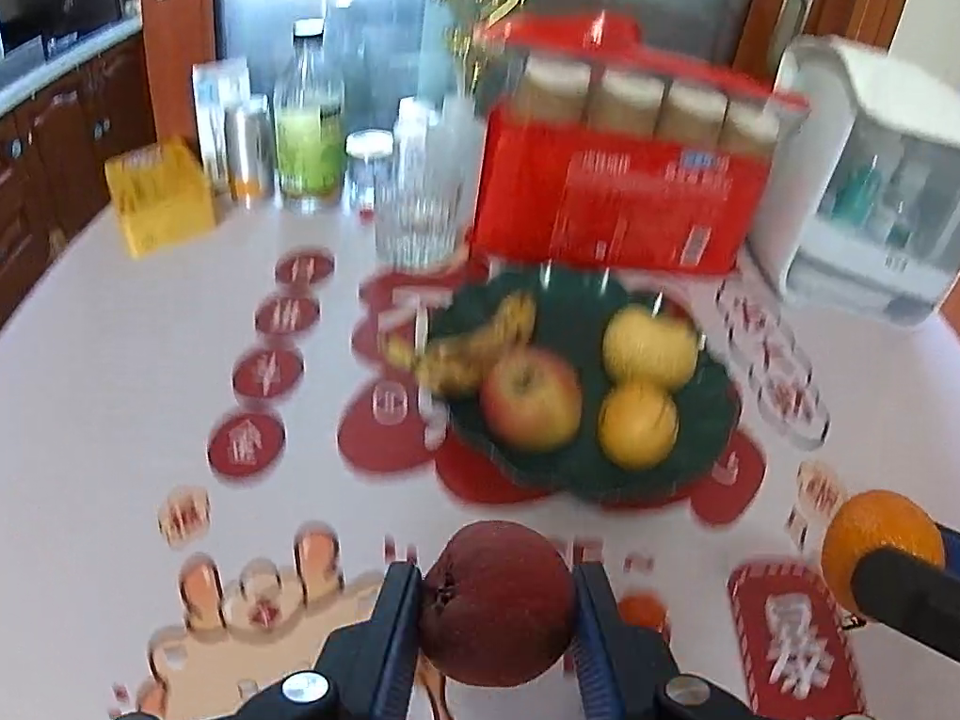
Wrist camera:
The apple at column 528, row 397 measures 6.4 centimetres across.
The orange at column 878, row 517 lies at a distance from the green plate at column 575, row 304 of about 38.1 centimetres.
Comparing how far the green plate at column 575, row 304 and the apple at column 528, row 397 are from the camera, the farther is the green plate.
